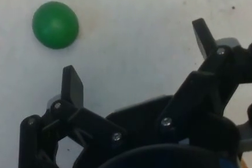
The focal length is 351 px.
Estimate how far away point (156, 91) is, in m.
0.379
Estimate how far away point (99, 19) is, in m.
0.349
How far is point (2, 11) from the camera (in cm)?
35.1
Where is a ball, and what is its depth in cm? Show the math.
Location: (55, 24)
Opposite edges: (38, 8), (72, 42)
Apparent size = sqrt((72 - 38)**2 + (42 - 8)**2) = 48 px
Physical size ~ 4.3 cm
Depth = focal length * physical size / apparent size = 351 * 4.3 / 48 = 31.4 cm
